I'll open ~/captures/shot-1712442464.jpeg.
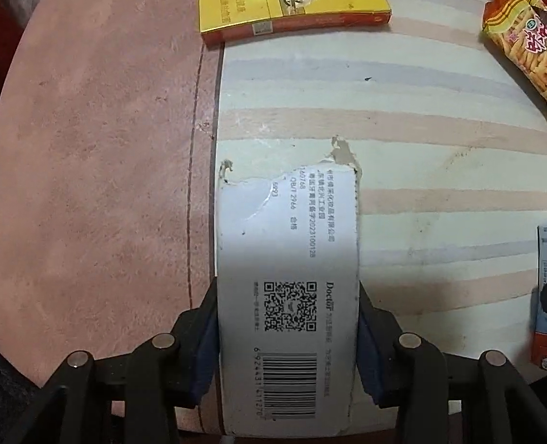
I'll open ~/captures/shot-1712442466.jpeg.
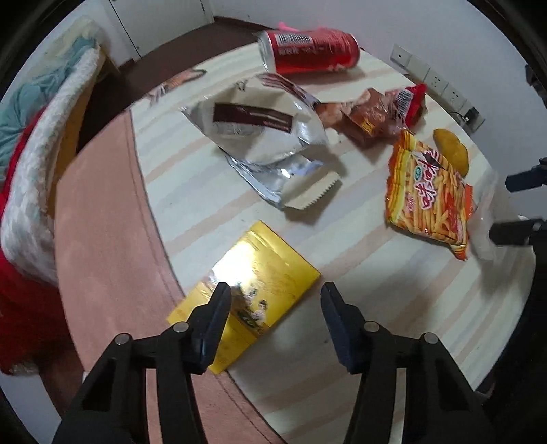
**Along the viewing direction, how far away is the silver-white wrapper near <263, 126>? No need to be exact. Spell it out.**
Twelve centimetres

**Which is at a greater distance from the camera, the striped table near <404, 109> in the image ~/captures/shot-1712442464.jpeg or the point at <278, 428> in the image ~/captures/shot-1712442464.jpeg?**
The striped table near <404, 109> in the image ~/captures/shot-1712442464.jpeg

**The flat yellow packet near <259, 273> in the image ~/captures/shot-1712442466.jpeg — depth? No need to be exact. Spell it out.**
Thirteen centimetres

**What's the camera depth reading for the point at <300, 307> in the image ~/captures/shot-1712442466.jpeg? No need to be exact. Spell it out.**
Thirteen centimetres

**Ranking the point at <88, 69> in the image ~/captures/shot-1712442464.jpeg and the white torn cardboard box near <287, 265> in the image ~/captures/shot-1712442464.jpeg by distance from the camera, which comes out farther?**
The point at <88, 69> in the image ~/captures/shot-1712442464.jpeg

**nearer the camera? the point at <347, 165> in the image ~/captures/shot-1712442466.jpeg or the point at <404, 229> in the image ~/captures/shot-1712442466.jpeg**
The point at <404, 229> in the image ~/captures/shot-1712442466.jpeg

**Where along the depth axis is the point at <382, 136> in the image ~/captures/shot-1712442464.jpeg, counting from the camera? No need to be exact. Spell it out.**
Twelve centimetres

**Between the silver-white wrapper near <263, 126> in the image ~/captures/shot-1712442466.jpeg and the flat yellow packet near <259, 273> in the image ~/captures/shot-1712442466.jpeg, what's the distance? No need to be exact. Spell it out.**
Nine centimetres

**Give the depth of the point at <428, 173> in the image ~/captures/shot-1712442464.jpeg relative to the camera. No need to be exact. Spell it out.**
Twelve centimetres

